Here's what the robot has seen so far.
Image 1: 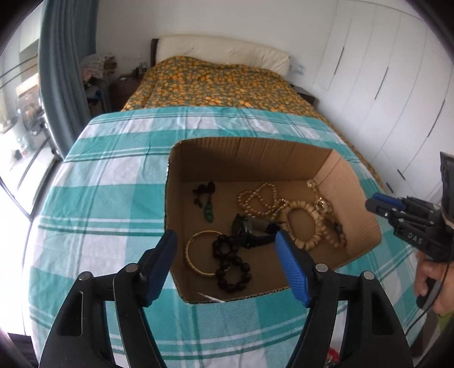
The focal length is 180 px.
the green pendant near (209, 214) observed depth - 26 centimeters
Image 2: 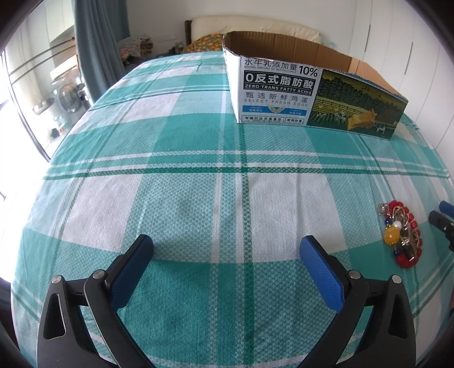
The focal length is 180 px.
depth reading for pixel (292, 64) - 13 centimeters
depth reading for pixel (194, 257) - 11 centimeters
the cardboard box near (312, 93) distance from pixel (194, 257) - 19 centimeters
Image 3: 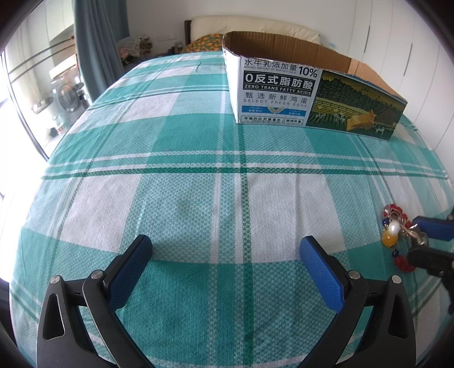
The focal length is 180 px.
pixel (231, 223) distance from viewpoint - 12 centimeters
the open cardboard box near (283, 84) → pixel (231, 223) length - 14 centimeters
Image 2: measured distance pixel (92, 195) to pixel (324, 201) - 21 centimeters
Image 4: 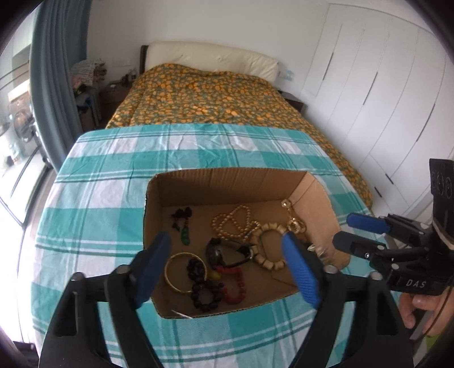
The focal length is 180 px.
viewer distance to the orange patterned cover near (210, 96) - 150 centimeters
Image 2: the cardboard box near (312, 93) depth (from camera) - 16 centimeters
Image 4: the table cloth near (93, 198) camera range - 29 centimeters
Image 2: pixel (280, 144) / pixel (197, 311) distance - 16 centimeters
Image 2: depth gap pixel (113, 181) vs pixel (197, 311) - 6 centimeters
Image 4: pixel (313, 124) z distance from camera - 228 centimeters
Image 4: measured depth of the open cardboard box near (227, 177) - 29 centimeters
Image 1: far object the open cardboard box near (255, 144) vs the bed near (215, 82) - the bed
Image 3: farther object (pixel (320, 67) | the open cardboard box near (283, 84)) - pixel (320, 67)
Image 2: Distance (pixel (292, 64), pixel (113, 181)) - 21 centimeters
